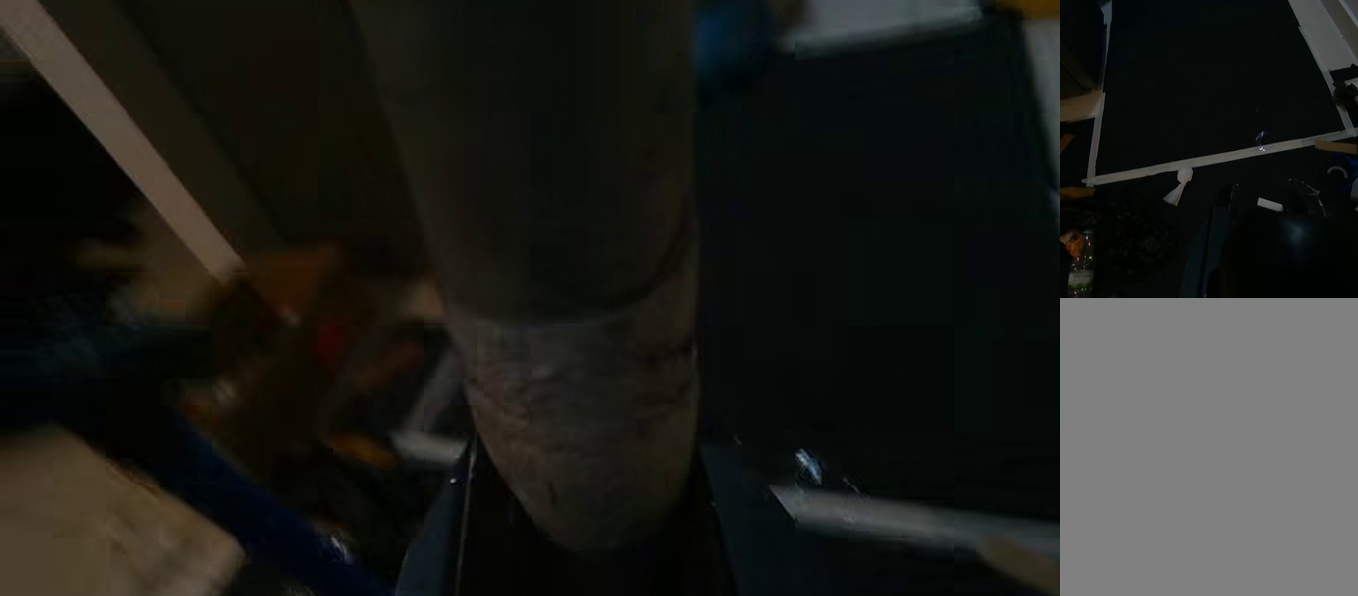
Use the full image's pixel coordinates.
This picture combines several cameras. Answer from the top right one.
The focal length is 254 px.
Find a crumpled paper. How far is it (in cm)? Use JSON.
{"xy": [1178, 186], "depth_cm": 82.2}
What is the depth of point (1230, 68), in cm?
105.0
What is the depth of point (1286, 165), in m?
0.826
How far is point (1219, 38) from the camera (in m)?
1.143
